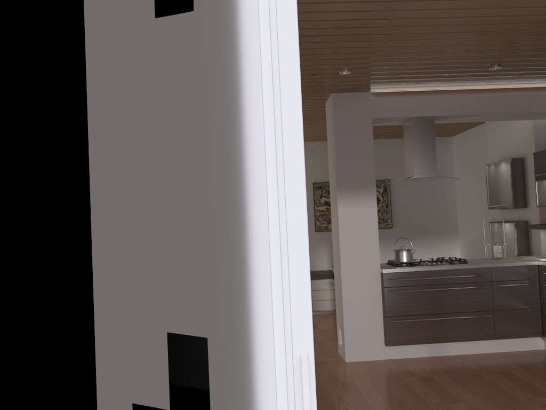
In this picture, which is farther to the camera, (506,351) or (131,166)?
(506,351)

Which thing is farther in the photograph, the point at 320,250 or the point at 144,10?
the point at 320,250

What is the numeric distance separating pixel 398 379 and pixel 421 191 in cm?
428

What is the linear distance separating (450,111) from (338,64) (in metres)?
1.60

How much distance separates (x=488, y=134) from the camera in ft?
21.0

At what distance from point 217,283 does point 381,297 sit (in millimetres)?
3777

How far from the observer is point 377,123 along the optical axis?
16.6ft

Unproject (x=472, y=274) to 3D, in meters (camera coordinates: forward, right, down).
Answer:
(4.72, 1.99, 0.70)

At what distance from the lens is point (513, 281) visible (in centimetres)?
474

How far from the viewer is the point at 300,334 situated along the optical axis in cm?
129

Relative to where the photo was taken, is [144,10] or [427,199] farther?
[427,199]

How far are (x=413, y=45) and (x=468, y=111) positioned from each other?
1.64m

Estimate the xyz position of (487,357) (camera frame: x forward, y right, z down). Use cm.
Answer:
(465, 211, 150)

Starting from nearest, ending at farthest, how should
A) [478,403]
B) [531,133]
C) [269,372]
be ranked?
1. [269,372]
2. [478,403]
3. [531,133]

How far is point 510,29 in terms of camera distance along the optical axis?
3326 millimetres

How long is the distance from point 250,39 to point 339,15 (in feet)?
6.26

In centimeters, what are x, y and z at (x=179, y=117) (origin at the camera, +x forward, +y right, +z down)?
(126, -25, -23)

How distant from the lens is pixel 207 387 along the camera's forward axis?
1.24 m

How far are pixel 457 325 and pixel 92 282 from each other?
14.0 ft

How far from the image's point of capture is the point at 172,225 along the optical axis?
125cm

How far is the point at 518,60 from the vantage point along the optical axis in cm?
404

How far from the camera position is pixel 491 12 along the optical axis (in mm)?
3027

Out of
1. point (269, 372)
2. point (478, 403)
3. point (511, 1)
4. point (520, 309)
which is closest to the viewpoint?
point (269, 372)
